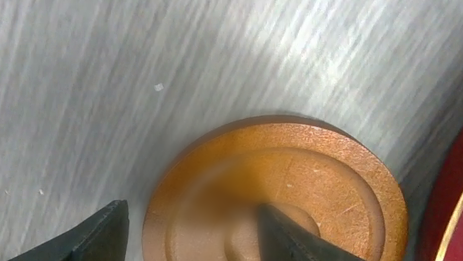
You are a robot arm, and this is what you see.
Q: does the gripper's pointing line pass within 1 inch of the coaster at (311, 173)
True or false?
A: False
